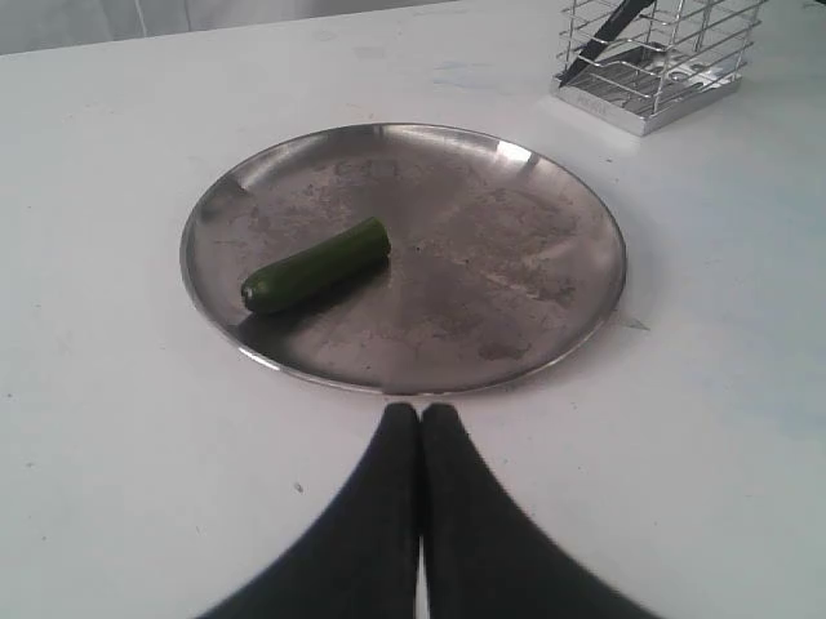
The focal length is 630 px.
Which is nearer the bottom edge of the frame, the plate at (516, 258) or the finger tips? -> The finger tips are closer to the bottom edge than the plate at (516, 258).
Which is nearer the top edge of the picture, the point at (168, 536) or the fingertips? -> The fingertips are closer to the top edge than the point at (168, 536).
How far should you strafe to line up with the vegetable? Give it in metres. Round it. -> Approximately 0.05 m to the left.
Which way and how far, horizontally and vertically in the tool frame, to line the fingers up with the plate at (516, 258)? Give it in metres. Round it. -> Move 0.06 m to the right and 0.05 m down.
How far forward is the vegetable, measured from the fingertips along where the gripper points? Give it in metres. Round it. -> About 0.22 m.
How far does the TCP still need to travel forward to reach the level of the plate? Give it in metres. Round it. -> The plate: 0.26 m.
